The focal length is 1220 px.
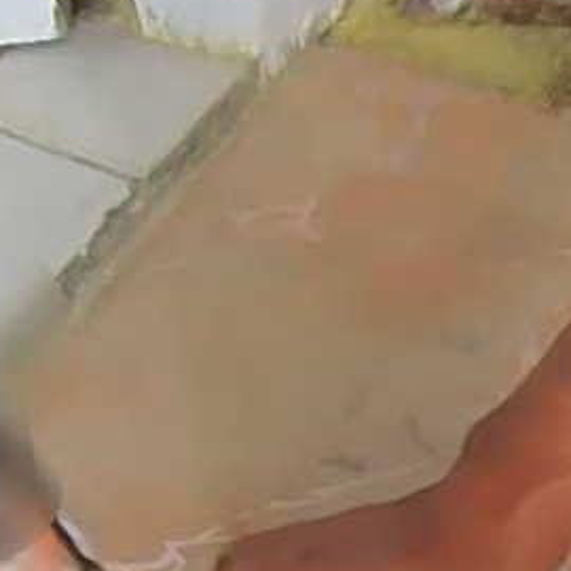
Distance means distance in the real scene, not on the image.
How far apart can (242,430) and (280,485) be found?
30mm

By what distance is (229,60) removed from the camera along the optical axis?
0.60 meters

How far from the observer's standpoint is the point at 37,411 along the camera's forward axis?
498 millimetres

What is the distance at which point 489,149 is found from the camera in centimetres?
57.1

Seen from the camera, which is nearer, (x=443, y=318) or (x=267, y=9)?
(x=443, y=318)

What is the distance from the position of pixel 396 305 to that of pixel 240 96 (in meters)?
0.14

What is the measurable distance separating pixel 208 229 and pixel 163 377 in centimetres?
7.9

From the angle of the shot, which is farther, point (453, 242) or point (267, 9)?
point (267, 9)

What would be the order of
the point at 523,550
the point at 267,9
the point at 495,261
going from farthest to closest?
1. the point at 267,9
2. the point at 495,261
3. the point at 523,550

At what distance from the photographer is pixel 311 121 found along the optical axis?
580 mm

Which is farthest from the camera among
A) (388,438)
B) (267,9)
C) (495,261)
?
(267,9)

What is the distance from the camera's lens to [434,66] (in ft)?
2.04

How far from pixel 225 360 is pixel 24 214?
0.401 ft

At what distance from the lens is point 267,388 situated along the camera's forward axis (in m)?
0.50

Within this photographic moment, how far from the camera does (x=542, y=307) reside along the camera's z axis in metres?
0.50

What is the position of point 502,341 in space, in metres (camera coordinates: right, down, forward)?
(0.089, 0.023, 0.495)

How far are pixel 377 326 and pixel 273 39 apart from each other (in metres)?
0.18

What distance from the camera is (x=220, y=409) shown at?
0.49 metres

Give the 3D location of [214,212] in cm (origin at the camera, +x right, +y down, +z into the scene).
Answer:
(-3.1, -3.2, 55.2)

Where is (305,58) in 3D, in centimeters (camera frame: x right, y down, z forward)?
(1.0, -11.2, 61.3)

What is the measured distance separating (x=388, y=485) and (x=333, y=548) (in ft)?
0.35

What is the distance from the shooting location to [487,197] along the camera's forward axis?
55.2 centimetres

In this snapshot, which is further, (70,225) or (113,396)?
(70,225)
